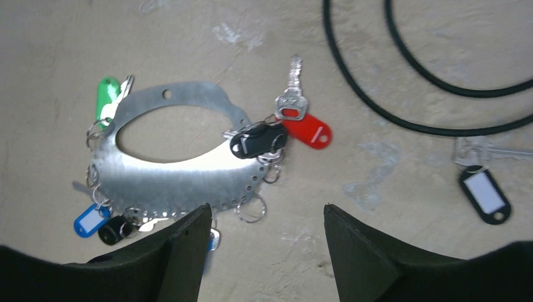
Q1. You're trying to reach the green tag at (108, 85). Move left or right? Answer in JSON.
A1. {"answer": "left"}

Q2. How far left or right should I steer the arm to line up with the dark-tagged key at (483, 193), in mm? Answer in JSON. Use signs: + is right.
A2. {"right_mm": 156}

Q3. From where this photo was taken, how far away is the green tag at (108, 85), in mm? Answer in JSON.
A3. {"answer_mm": 254}

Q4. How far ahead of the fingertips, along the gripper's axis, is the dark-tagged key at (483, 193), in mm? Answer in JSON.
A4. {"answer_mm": 31}

